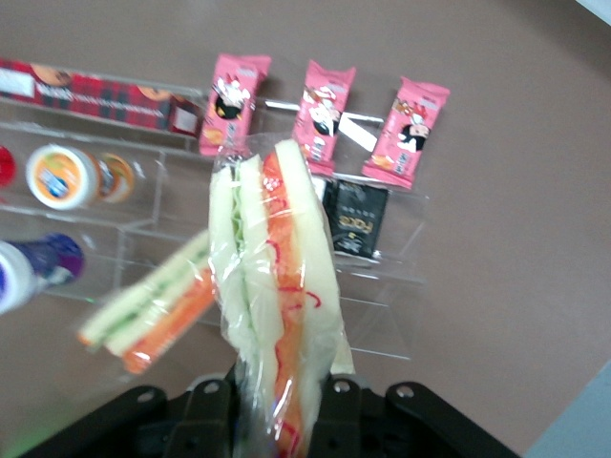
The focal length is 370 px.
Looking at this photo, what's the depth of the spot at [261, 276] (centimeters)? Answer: ~14.2 centimeters
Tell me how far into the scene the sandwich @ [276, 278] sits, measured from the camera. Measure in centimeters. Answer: ~14.0 centimeters
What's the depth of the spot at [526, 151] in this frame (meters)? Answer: ~0.462 meters
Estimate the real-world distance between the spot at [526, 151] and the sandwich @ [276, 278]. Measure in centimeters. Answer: ~44.7 centimeters
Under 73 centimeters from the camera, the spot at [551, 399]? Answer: Yes
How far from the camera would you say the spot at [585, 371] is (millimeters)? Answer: ~486 millimeters
